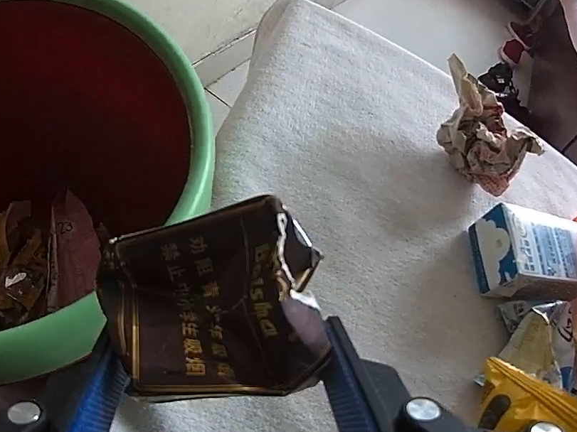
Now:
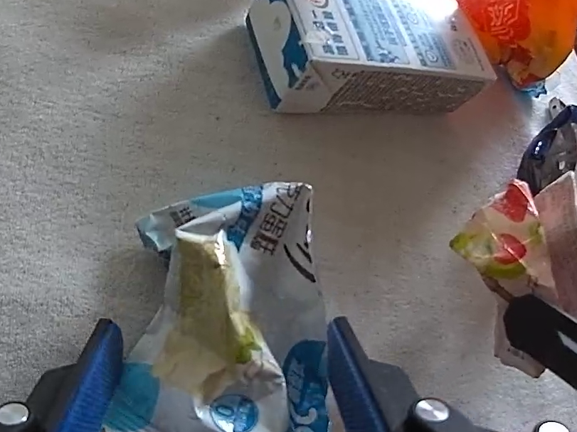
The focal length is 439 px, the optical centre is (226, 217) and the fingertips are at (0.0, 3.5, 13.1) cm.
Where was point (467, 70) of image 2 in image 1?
out of view
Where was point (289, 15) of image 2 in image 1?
[508, 241]
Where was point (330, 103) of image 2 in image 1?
[514, 294]
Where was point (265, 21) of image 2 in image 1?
[489, 238]
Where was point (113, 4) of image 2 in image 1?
[398, 201]
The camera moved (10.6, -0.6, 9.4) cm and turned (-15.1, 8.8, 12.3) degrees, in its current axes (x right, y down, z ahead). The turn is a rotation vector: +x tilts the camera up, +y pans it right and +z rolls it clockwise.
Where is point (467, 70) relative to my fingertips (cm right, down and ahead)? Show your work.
Same point in image 1: out of view, so can't triangulate
Estimated depth ≈ 16.8 cm
Right of the camera ≈ 10.9 cm
Down from the camera ≈ -6.6 cm
From the fingertips = (right, down, depth) − fingertips = (10.9, -6.6, 16.8) − (0.0, 3.5, 13.1) = (10.9, -10.1, 3.7) cm
Would closing now pinch that exact spot? no
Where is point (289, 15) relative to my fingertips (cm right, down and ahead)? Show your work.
Same point in image 1: (508, 241)
Lens distortion: too large to triangulate
Estimated depth ≈ 14.7 cm
Right of the camera ≈ 2.3 cm
Down from the camera ≈ -7.4 cm
From the fingertips = (right, down, depth) − fingertips = (2.3, -7.4, 14.7) − (0.0, 3.5, 13.1) = (2.3, -10.9, 1.6) cm
Would closing now pinch that exact spot? no
